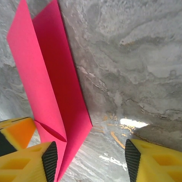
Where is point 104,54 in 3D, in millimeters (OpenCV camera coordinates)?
(8, -22, 89)

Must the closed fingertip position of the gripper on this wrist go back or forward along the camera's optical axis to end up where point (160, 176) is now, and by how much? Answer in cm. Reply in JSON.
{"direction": "back", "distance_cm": 3.9}

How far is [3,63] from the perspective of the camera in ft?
0.637

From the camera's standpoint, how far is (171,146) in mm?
79

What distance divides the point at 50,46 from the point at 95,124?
0.065 meters

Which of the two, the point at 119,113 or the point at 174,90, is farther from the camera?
the point at 119,113

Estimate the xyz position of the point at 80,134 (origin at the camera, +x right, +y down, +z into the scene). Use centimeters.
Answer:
(-0.8, 3.3, 11.3)

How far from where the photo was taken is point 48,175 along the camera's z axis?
7.7 cm

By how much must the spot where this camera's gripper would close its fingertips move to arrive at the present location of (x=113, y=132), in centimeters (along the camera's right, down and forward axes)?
(1.6, -0.7, 0.9)

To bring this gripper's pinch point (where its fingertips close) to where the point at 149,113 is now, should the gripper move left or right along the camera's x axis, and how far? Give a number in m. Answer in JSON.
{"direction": "right", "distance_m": 0.032}

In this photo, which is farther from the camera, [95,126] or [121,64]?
[95,126]

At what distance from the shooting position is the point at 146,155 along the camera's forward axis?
6.9 centimetres

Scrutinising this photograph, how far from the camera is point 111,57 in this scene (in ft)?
0.282

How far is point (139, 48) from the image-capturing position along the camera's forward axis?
2.92 inches

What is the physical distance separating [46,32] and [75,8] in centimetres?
2.6

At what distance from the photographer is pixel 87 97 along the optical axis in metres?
0.109

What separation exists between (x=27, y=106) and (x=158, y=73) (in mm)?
163

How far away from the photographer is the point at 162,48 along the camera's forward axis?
0.222 feet

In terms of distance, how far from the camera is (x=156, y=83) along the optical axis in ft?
0.243

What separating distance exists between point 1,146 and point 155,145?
5.63 inches

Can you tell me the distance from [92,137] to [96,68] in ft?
0.187

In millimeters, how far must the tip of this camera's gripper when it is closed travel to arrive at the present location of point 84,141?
36

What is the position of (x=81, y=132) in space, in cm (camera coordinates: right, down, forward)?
(-0.7, 3.1, 11.2)

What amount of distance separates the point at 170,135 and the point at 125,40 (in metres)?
0.055

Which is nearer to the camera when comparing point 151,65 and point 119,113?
point 151,65
